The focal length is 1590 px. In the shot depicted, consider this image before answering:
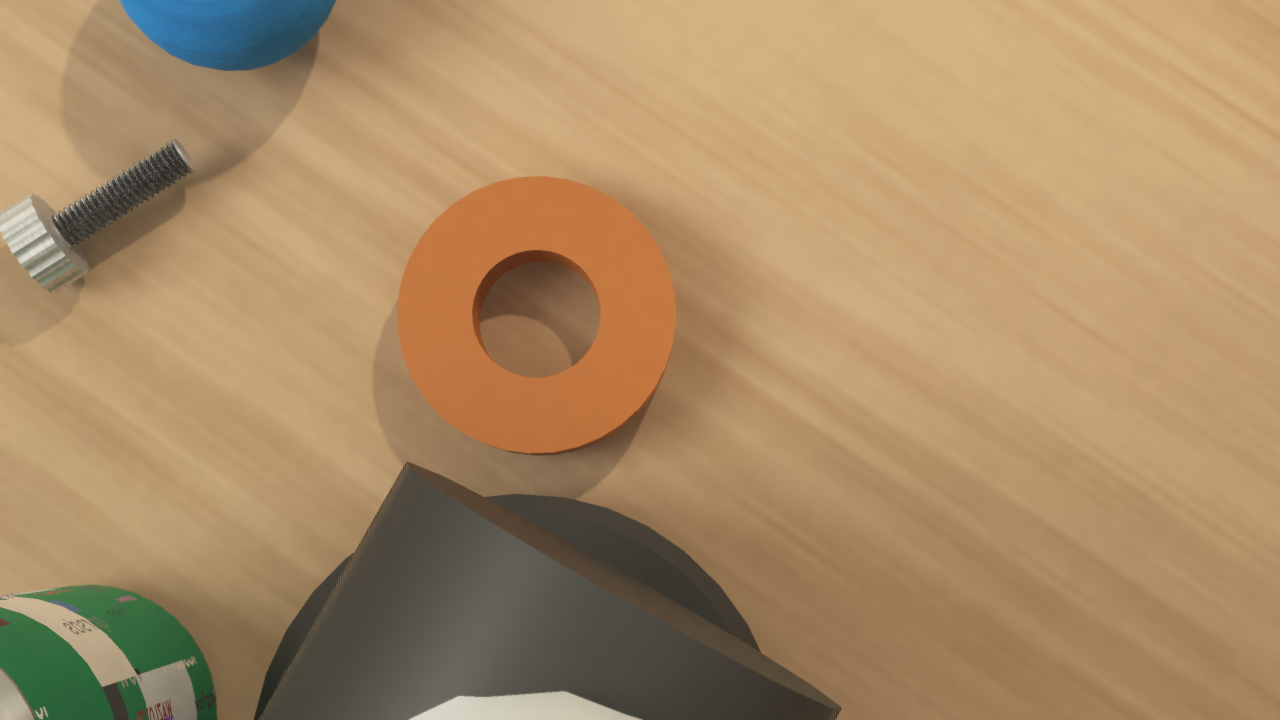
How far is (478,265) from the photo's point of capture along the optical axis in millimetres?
395

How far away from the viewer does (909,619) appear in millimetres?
406

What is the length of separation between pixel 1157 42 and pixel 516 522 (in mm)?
227

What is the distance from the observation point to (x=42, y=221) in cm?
39.3

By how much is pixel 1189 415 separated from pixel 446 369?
19.1 centimetres

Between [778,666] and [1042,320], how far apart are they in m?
0.14

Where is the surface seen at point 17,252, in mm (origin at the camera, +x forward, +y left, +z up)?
(391, 153, 26)

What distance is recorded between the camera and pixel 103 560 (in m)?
0.41

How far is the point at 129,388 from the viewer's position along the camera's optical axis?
1.351 feet

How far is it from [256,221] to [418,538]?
0.17 m

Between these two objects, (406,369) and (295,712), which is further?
(406,369)

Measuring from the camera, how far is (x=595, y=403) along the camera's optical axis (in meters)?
0.39

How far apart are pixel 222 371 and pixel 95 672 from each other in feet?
0.34

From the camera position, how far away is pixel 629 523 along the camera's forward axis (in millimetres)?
377

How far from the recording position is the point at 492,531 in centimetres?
26.7

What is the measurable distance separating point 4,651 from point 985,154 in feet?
0.87

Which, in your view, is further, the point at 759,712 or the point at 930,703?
the point at 930,703

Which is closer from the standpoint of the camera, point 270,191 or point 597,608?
point 597,608

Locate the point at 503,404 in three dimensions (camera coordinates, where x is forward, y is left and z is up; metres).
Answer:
(0.392, 0.034, -0.011)

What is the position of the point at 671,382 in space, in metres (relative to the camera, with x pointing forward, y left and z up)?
(0.412, -0.008, -0.006)

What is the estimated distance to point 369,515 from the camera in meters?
0.41
